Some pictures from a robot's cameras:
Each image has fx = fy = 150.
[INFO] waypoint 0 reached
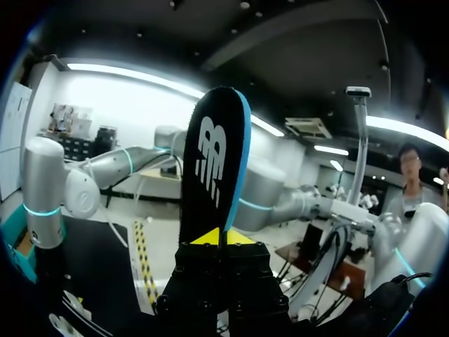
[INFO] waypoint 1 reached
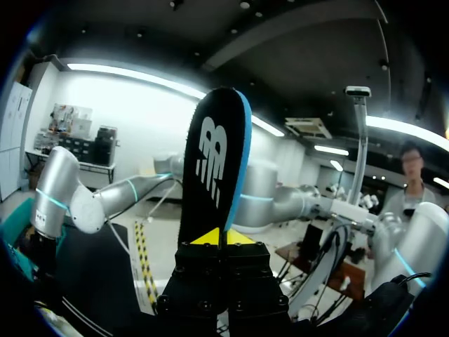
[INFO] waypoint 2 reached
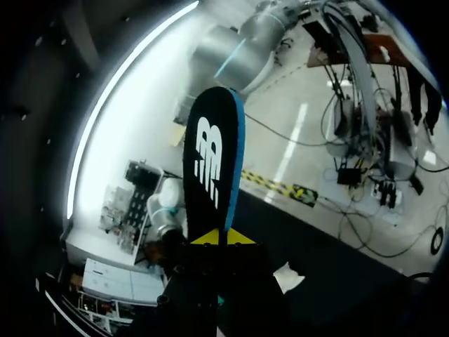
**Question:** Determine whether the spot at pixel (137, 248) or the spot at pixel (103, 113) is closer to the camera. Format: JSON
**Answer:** {"estimate": "spot at pixel (103, 113)"}

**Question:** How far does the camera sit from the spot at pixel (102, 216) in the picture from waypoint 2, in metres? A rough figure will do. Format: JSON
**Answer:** {"estimate_m": 2.4}

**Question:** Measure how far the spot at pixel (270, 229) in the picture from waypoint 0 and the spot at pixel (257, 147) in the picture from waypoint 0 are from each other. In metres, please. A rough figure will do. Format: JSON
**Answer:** {"estimate_m": 2.4}

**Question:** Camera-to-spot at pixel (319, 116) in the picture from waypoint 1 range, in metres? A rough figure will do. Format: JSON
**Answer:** {"estimate_m": 2.8}

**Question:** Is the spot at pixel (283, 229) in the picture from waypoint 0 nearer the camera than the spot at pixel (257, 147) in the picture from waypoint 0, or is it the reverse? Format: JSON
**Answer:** {"estimate": "spot at pixel (283, 229) in the picture from waypoint 0"}

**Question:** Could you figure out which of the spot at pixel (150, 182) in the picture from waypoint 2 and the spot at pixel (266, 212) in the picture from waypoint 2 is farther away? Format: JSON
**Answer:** {"estimate": "spot at pixel (150, 182) in the picture from waypoint 2"}

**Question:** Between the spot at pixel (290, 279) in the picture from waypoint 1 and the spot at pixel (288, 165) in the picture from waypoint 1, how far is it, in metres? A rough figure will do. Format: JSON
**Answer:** {"estimate_m": 3.9}

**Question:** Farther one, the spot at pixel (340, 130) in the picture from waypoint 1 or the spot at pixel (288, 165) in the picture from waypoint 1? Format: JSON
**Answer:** {"estimate": "spot at pixel (288, 165) in the picture from waypoint 1"}

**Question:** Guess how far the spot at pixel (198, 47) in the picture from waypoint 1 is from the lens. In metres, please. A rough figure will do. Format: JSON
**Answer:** {"estimate_m": 2.1}

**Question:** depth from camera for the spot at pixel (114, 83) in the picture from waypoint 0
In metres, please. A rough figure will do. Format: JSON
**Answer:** {"estimate_m": 2.0}

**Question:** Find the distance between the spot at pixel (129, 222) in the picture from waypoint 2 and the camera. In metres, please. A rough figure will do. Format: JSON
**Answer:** {"estimate_m": 2.4}

